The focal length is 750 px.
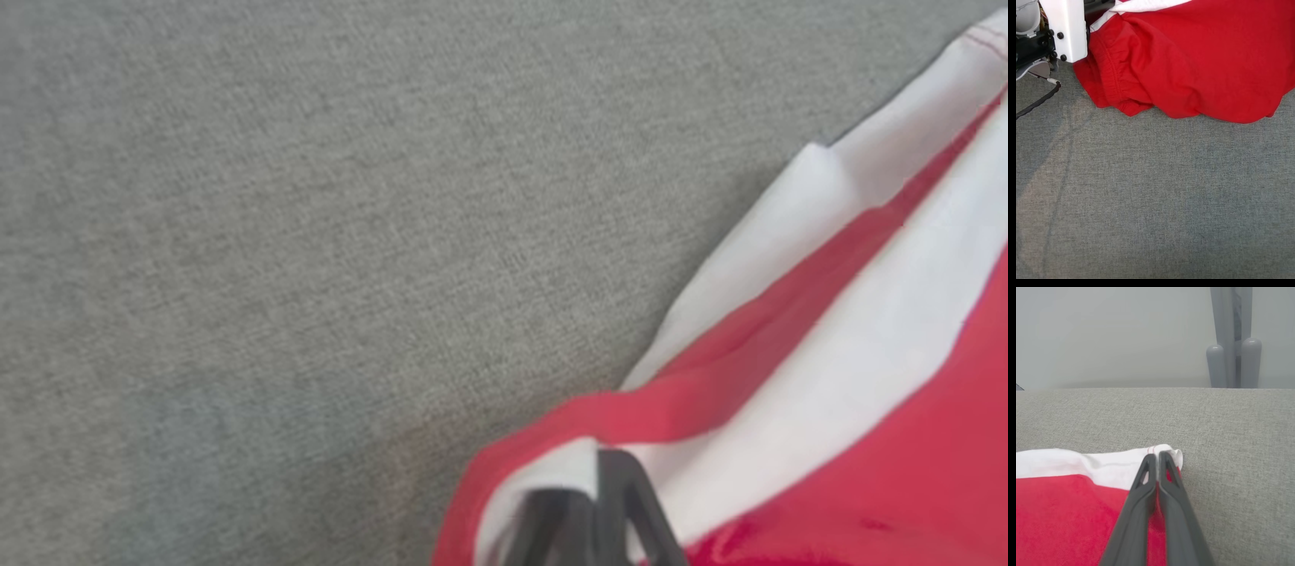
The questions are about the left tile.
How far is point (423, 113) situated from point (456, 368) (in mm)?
53

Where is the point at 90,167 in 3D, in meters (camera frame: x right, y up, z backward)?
(-0.066, 0.018, -0.134)

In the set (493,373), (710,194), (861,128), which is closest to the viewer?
(493,373)

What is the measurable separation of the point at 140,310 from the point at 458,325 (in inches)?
2.01

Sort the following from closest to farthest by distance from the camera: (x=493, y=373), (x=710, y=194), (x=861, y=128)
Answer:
(x=493, y=373) → (x=710, y=194) → (x=861, y=128)

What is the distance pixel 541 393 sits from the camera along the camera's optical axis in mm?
142

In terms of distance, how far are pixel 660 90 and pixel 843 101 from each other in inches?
2.44

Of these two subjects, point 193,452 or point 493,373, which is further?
point 493,373

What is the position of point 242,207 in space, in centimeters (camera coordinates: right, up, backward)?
(-4.4, 1.2, -13.9)

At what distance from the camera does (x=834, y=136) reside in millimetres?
201

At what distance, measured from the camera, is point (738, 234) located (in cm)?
16.6

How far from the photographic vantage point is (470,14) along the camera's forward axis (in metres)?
0.174

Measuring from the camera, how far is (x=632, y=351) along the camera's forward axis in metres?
0.153

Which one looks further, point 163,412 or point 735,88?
point 735,88

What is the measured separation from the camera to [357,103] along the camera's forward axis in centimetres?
15.5

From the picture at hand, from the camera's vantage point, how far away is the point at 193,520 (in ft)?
0.379

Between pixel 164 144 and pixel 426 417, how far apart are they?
0.063 metres

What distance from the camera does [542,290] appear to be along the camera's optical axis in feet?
0.499

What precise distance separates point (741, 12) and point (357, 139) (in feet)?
0.379

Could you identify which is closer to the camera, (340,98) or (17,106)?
(17,106)

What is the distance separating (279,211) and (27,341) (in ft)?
0.142

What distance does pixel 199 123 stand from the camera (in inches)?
5.64

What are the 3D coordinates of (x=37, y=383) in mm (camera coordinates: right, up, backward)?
(-68, -15, -118)
